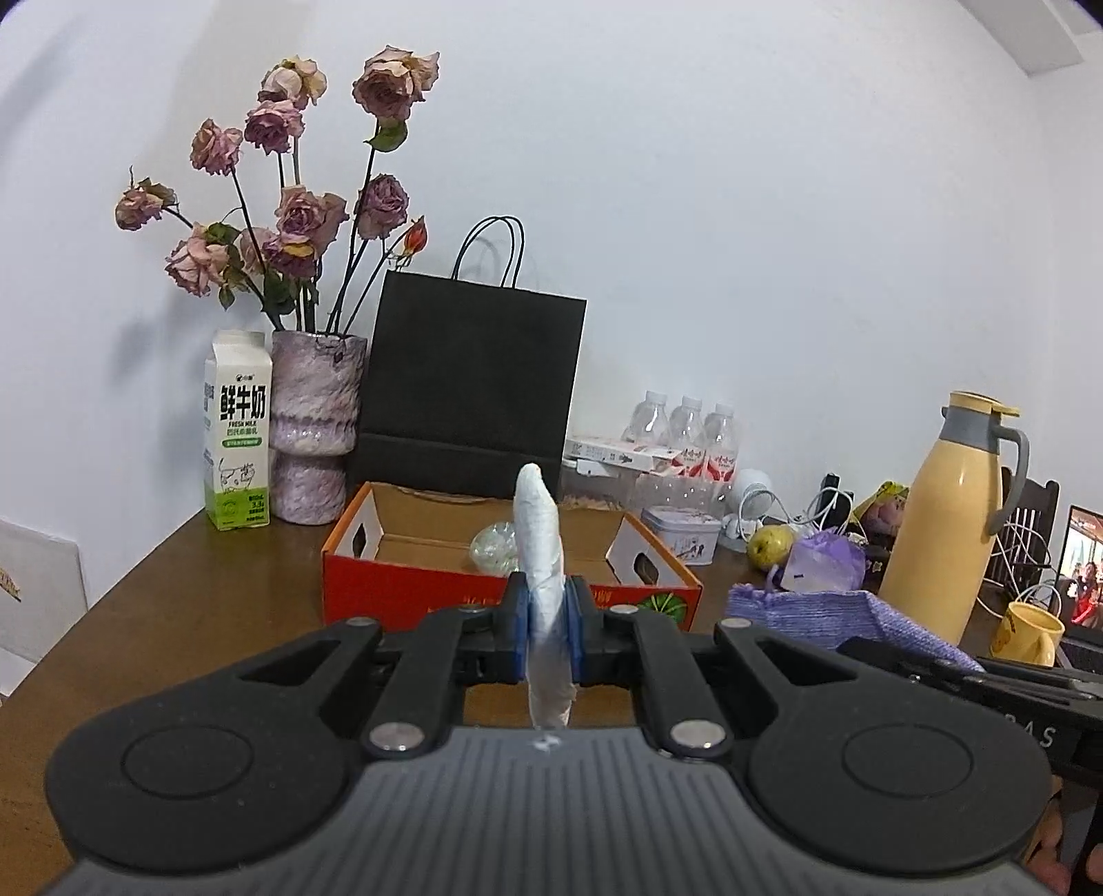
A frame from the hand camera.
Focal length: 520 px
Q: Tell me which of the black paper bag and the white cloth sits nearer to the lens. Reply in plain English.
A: The white cloth is nearer the lens.
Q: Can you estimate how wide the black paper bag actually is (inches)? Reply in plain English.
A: Probably around 10.0 inches.
